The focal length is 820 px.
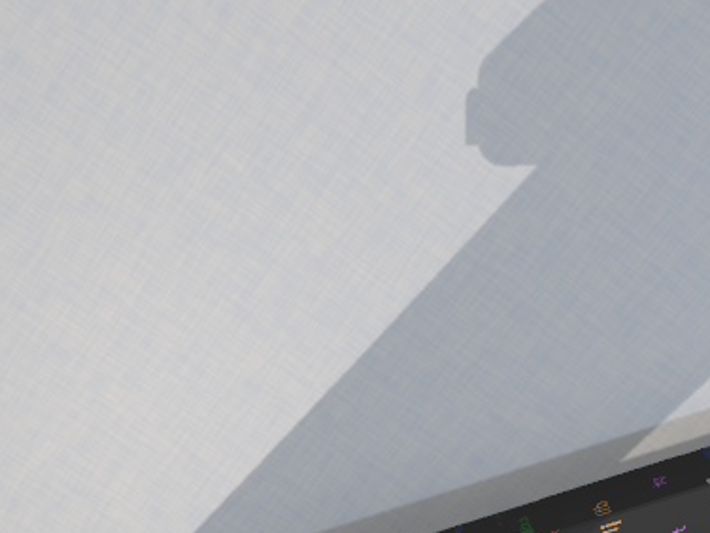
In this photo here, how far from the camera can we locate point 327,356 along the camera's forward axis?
295 millimetres

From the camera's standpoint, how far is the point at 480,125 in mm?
279

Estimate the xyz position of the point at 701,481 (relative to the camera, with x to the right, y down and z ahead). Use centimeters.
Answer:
(11.9, 7.3, 27.5)

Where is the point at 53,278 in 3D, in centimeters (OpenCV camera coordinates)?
(-10.6, 0.4, 29.3)

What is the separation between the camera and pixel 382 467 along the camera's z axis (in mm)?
302

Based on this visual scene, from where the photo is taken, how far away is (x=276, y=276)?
11.43 inches

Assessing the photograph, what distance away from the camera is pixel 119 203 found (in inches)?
11.33

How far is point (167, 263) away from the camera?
0.29 meters

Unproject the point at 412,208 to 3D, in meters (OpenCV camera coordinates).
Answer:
(0.020, -0.020, 0.285)

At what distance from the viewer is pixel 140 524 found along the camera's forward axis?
1.012 feet

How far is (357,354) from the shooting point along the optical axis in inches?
11.59

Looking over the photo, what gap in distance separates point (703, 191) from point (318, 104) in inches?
5.34

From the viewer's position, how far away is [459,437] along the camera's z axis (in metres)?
0.30
